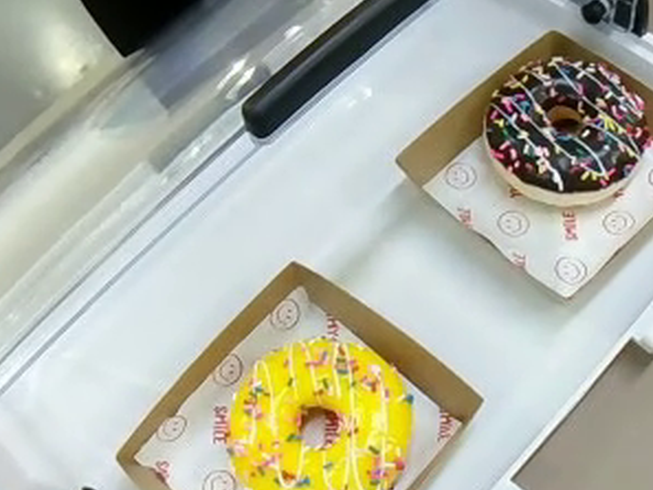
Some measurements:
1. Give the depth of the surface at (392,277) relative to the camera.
Approx. 44.2 cm.
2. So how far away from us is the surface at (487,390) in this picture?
Approx. 39.8 cm.
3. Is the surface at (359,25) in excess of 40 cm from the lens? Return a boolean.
False
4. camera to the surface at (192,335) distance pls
Approx. 44.6 cm.
